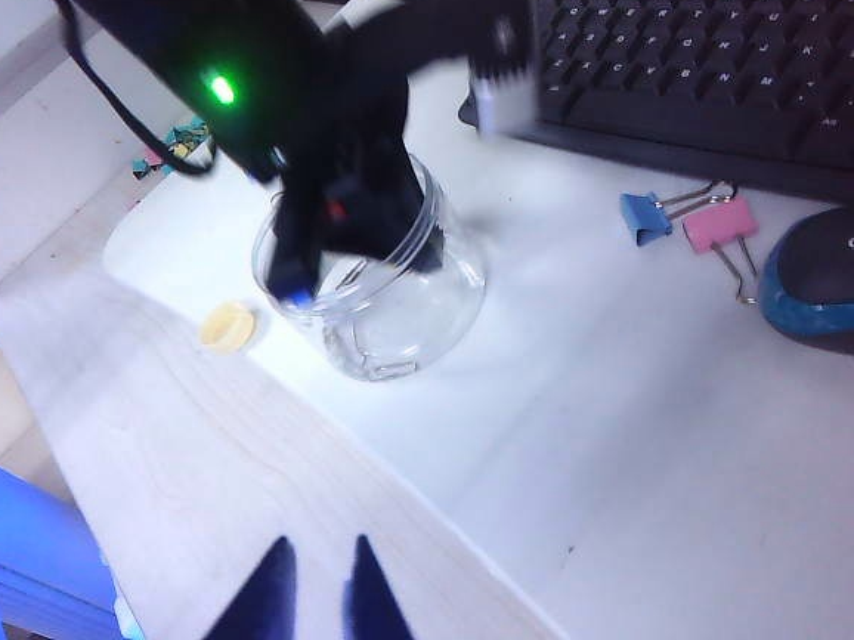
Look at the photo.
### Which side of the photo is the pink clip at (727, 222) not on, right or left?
left

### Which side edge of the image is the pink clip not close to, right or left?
left

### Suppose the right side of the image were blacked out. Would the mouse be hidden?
yes

